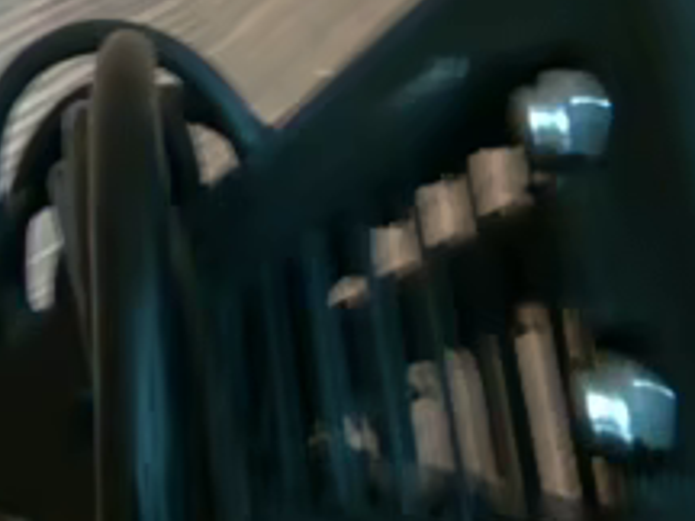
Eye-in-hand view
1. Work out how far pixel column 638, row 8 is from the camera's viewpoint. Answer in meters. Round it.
0.07
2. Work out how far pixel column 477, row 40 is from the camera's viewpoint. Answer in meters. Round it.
0.08
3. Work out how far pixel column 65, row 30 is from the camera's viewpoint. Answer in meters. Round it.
0.31
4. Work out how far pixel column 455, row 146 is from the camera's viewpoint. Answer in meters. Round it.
0.09
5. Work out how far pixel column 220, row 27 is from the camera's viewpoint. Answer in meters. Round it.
0.34
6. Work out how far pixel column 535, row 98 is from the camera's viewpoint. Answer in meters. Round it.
0.08
